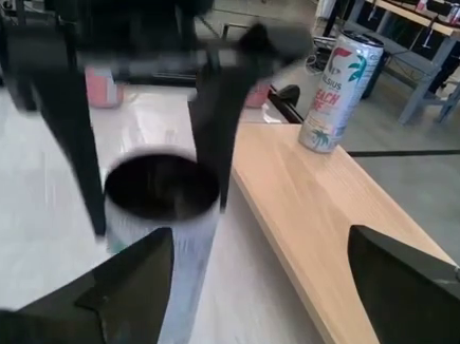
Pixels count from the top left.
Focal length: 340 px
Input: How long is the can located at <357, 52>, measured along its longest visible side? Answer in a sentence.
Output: Measured along its longest side, the can located at <357, 52> is about 15.8cm.
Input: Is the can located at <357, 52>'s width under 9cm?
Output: Yes
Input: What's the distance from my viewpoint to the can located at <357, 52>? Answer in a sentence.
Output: The z-distance from the camera to the can located at <357, 52> is 40.2cm.
